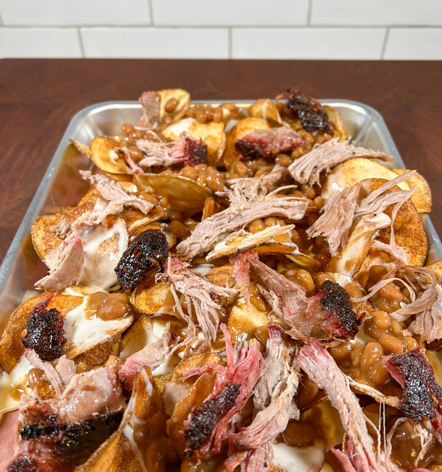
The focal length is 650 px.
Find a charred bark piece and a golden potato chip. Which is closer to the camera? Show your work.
Charred bark piece: pixel (210, 416), depth ~ 28.5 cm
Golden potato chip: pixel (357, 175), depth ~ 41.1 cm
Depths: 28.5 < 41.1
Closer to the camera: charred bark piece
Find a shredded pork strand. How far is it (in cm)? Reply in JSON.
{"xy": [240, 217], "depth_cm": 38.4}
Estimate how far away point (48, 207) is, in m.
0.430
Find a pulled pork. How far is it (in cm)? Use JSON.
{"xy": [223, 395], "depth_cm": 29.1}
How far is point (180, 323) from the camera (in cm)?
35.0
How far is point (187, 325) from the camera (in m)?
0.345
